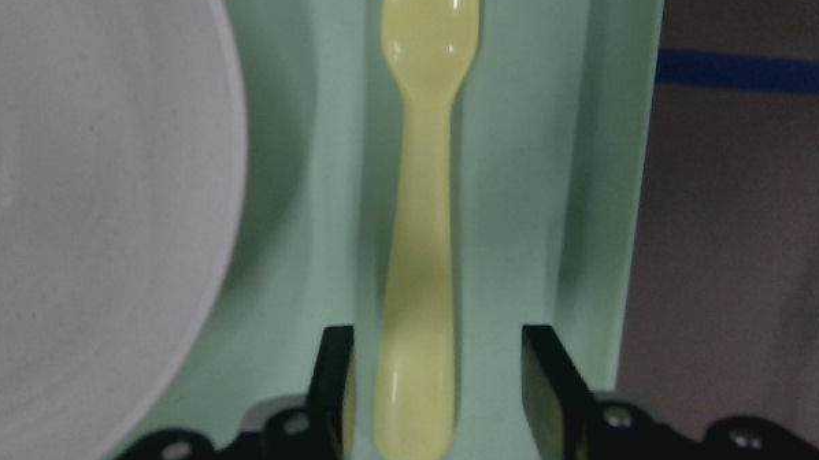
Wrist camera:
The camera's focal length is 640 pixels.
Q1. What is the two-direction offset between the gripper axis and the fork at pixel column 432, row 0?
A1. 0.1 cm to the left / 9.2 cm up

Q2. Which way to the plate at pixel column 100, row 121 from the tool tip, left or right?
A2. left

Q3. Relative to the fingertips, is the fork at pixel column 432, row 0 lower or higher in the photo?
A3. higher

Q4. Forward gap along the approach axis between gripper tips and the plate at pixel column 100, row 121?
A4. 1.0 cm

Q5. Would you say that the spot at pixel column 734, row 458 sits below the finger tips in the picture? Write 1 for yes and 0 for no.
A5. 1

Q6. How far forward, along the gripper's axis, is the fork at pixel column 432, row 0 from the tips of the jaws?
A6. 1.8 cm

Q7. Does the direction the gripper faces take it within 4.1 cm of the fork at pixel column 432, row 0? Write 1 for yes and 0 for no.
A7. 0

